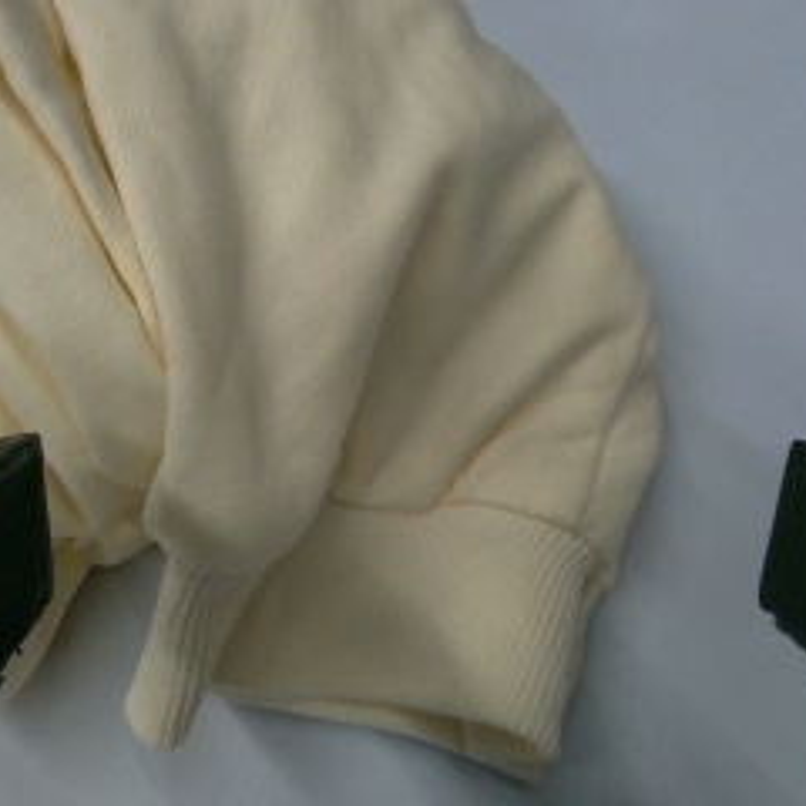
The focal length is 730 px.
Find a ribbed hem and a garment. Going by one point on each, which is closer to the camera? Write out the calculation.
Ribbed hem: pixel (408, 633), depth ≈ 12.7 cm
Garment: pixel (199, 236), depth ≈ 10.3 cm
Compare the depths: 10.3 < 12.7
Closer to the camera: garment
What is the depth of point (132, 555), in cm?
16.4
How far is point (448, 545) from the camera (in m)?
0.131
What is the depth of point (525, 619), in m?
0.121
